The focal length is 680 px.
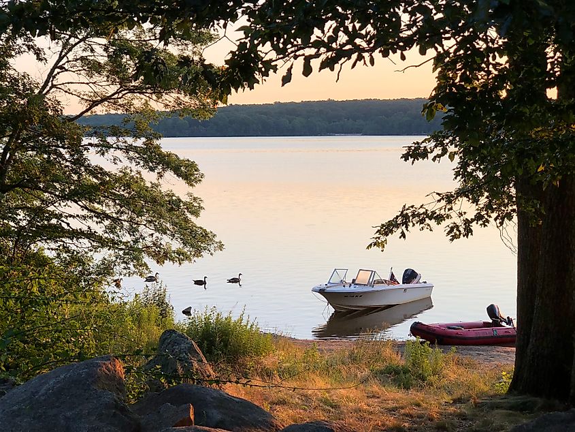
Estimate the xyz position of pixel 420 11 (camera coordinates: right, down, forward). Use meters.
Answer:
(0.83, -1.27, 4.24)

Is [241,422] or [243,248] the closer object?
[241,422]

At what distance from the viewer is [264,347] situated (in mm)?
13836

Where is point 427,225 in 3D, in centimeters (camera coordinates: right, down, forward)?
(233, 16, 1134)

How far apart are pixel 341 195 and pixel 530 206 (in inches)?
2422

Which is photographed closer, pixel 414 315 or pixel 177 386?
pixel 177 386

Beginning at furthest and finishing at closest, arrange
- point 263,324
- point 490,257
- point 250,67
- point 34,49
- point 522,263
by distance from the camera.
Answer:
point 490,257 > point 263,324 > point 34,49 > point 522,263 > point 250,67

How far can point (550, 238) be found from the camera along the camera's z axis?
9914 mm

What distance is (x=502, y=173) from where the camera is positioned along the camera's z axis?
22.0ft

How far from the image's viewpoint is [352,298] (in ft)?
102

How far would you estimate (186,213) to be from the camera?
16312mm

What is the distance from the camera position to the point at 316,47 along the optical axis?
4.84 metres

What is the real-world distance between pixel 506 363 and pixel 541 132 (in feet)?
46.2

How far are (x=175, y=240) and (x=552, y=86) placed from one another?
1142 cm

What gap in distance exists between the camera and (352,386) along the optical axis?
10.0 meters

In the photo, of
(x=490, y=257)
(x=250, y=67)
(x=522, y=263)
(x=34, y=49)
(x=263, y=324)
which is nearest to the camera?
(x=250, y=67)

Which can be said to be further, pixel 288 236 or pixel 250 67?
pixel 288 236

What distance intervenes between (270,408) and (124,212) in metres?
7.97

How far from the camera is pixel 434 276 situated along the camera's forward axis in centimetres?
3609

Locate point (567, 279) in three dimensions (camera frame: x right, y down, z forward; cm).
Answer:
(406, 91, 991)

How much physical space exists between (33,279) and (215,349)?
19.0ft

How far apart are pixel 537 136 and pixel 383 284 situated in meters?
25.7

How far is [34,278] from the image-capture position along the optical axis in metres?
7.34
